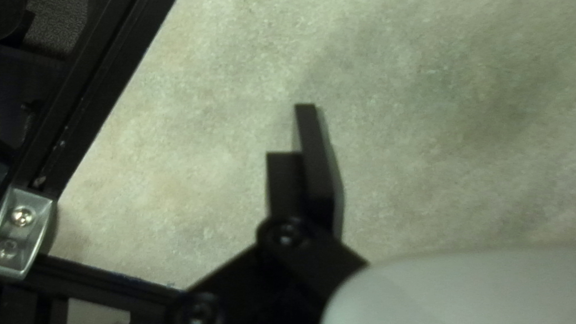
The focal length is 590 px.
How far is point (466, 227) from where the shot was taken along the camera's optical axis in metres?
0.311

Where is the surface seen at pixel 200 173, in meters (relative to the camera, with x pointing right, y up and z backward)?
(-0.037, -0.005, -0.248)

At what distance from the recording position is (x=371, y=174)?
27.2 cm

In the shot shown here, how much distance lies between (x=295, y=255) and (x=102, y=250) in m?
0.180

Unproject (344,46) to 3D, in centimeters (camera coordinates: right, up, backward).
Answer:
(2.2, 4.4, -22.7)

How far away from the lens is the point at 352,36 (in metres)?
0.225

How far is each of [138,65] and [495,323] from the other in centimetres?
16.6

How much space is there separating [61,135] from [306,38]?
10.1 centimetres

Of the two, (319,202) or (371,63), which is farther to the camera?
(371,63)

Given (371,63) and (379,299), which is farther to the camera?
(371,63)

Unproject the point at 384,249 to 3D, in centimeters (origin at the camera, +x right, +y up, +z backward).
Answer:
(4.8, -4.3, -30.6)

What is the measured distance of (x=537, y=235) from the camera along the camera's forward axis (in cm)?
32.9

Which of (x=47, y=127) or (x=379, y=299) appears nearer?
(x=379, y=299)

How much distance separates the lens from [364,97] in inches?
9.62

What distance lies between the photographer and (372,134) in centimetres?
25.8

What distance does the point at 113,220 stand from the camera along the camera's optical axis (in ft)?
0.829

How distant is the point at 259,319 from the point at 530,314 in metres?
0.043

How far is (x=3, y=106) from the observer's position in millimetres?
982

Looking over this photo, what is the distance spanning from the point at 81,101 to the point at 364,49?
11.0 centimetres

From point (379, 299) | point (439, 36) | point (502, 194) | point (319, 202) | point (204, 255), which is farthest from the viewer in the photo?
point (502, 194)

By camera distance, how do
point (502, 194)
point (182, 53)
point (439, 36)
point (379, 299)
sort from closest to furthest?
1. point (379, 299)
2. point (182, 53)
3. point (439, 36)
4. point (502, 194)

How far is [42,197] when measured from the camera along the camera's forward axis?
23.5cm

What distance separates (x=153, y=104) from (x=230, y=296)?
0.439 ft
